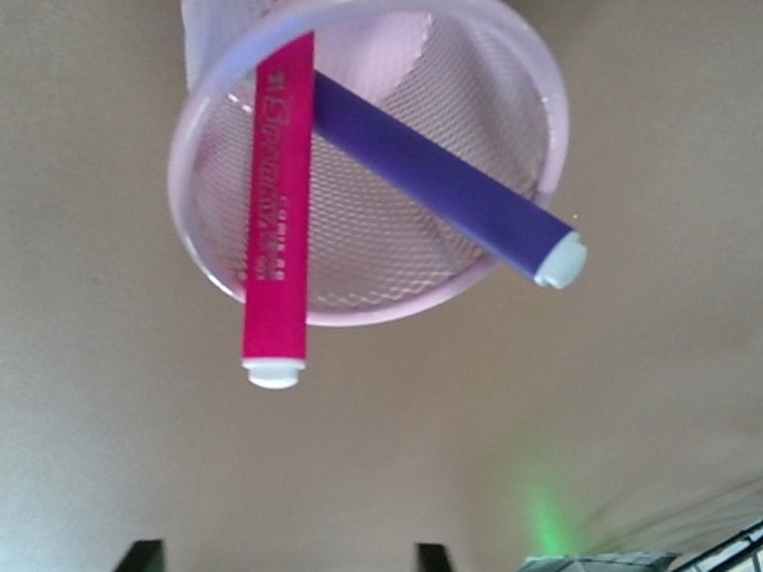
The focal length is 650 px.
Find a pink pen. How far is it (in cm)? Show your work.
Pixel: (275, 286)
Edge pixels: (249, 210), (306, 211)
Apparent span = √((306 - 249)² + (211 - 210)²) = 57 px
Physical span ≈ 1.1 cm
Distance from the camera = focal length × physical span / apparent span = 650 × 1.1 / 57 = 12.5 cm
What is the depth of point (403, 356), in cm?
35.7
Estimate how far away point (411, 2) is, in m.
0.098
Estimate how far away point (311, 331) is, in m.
0.326
